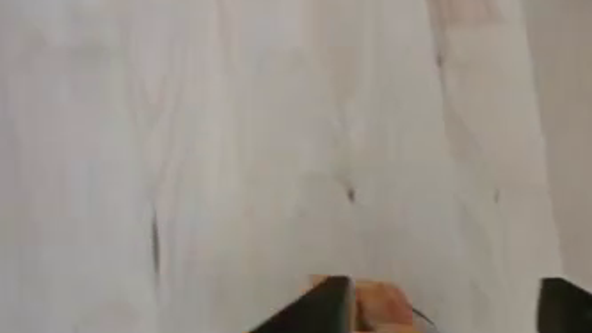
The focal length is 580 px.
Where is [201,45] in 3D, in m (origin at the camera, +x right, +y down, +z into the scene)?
(-0.041, -0.054, 0.273)

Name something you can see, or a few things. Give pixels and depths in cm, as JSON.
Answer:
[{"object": "orange label", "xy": [383, 308], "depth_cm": 20.0}]

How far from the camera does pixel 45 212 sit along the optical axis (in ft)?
0.870

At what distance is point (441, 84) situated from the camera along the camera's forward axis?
271 millimetres

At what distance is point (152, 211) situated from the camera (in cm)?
26.5

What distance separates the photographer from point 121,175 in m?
0.267

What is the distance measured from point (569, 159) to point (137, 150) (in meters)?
0.203

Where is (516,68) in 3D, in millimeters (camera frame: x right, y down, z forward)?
(108, -48, 272)

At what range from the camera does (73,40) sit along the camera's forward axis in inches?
10.75

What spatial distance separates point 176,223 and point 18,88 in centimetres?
8.8

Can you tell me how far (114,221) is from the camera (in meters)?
0.265

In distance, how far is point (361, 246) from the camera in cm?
26.3

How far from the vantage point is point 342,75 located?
272 mm

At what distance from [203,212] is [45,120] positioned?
0.255 ft

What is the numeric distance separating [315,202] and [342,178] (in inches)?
0.64
